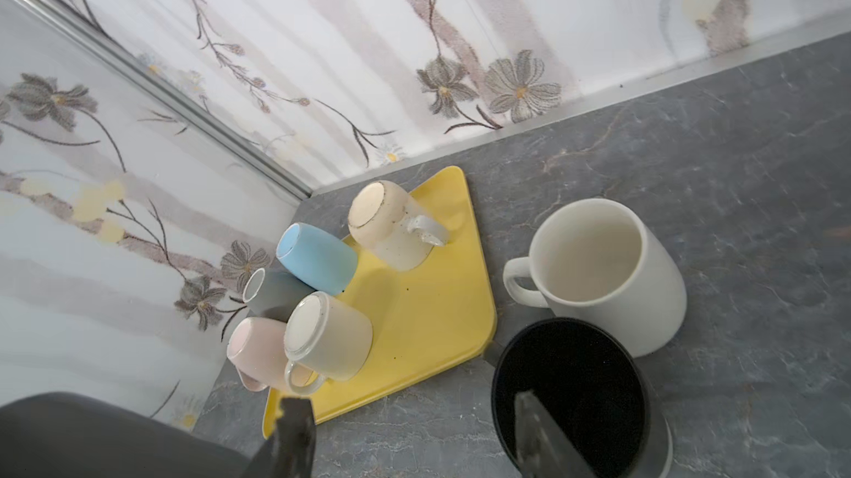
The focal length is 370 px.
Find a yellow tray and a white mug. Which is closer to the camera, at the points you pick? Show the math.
Yellow tray: pixel (427, 308), depth ≈ 44.9 cm
White mug: pixel (578, 276), depth ≈ 29.8 cm
Compare the depths: 29.8 < 44.9
Closer: white mug
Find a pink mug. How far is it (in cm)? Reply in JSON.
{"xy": [255, 351], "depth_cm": 48.6}
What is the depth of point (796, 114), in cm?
29.9
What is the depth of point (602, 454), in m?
0.27
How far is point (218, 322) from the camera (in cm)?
77.2
